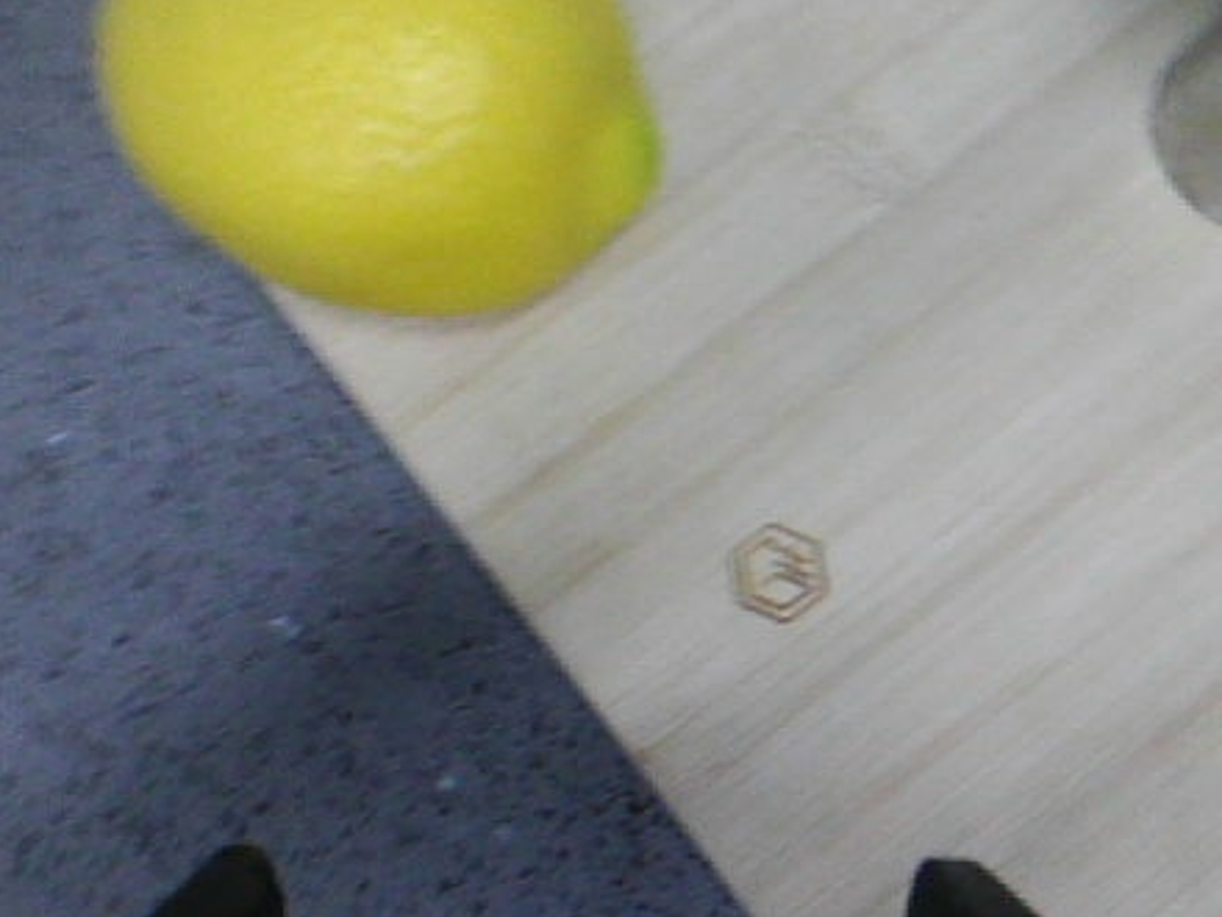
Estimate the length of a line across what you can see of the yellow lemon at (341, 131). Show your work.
Physical span ≈ 8.1 cm
Opposite edges: (115, 131), (656, 131)
Span in the image = 656 - 115 = 541 px
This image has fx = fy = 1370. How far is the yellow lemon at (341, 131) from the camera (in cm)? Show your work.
Depth = focal length × physical span / span in the image = 1370 × 8.1 / 541 = 20.5 cm
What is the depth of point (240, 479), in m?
0.258
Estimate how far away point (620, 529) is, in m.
0.239
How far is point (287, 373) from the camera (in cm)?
26.2
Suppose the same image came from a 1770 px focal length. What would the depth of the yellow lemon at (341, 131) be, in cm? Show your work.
Depth = focal length × physical span / span in the image = 1770 × 8.1 / 541 = 26.5 cm
